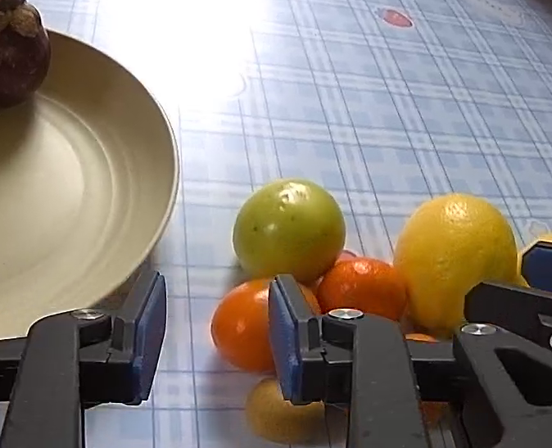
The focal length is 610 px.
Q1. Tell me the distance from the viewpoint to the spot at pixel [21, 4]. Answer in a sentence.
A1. The camera is 258 millimeters from the spot at pixel [21, 4].

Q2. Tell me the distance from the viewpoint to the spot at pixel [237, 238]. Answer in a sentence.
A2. The camera is 254 millimeters from the spot at pixel [237, 238].

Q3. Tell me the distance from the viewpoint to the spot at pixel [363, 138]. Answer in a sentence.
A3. The camera is 347 millimeters from the spot at pixel [363, 138].

